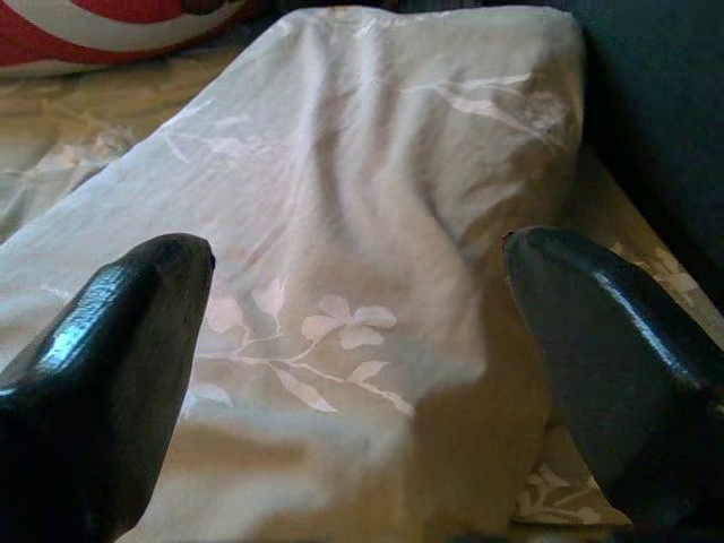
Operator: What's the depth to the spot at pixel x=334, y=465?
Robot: Roughly 172 mm.
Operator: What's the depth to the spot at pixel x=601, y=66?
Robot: Roughly 441 mm.
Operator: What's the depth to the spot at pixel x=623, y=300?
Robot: Roughly 68 mm.
